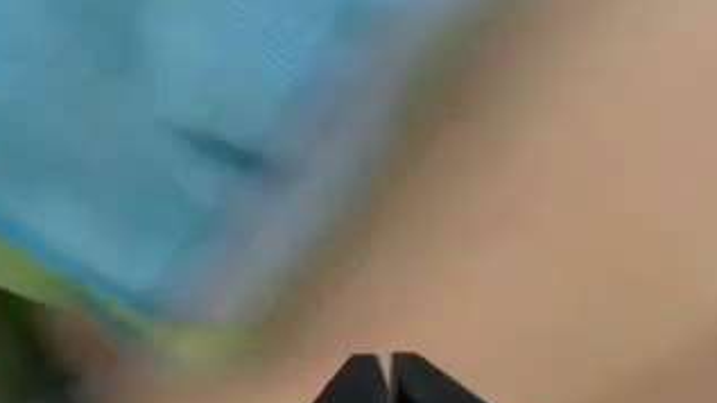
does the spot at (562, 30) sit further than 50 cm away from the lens no
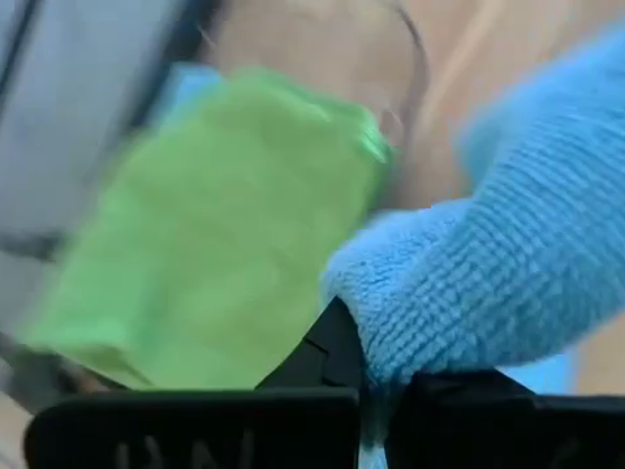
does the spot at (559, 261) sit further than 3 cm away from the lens yes
